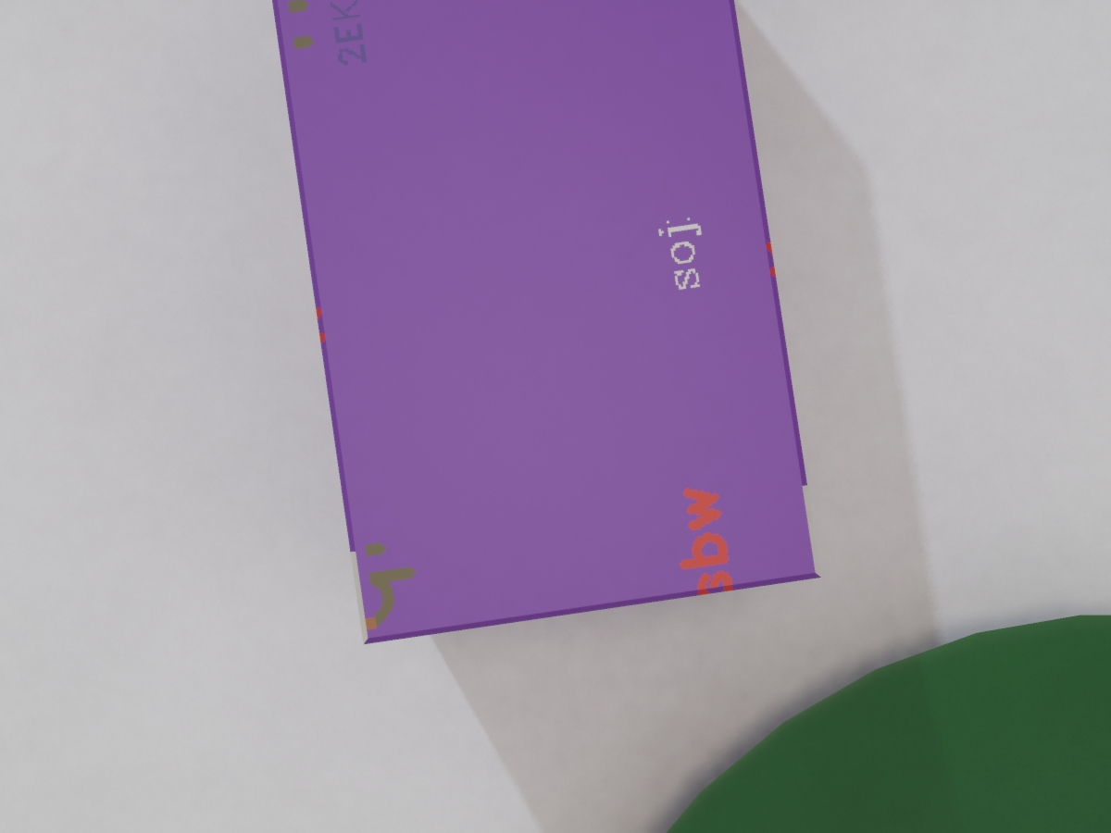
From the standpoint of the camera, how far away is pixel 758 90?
32.2 centimetres

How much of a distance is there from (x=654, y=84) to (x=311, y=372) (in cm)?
10.4

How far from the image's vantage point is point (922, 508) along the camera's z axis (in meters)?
0.319

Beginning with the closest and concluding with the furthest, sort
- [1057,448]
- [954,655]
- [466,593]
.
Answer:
[466,593], [954,655], [1057,448]

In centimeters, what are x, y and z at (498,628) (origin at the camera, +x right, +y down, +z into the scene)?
(-1.0, 3.8, 31.9)

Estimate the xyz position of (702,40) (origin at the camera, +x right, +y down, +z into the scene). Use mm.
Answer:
(20, -51, 241)

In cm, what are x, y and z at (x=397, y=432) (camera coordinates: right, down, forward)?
(-2.1, 0.2, 23.9)

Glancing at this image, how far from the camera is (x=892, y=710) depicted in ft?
0.982

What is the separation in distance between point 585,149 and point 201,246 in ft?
0.345

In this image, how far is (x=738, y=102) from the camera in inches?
9.48

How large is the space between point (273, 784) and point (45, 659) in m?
0.046

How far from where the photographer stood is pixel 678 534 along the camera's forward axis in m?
0.239

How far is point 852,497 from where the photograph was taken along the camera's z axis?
31.9cm

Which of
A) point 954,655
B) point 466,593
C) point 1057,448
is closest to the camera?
point 466,593

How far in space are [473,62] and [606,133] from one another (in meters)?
0.020

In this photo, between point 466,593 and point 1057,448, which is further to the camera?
point 1057,448

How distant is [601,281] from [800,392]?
0.090m

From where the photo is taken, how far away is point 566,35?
241mm

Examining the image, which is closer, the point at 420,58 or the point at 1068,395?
the point at 420,58

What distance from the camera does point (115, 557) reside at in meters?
0.319

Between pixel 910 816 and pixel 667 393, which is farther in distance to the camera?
pixel 910 816

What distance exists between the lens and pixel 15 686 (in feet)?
1.045
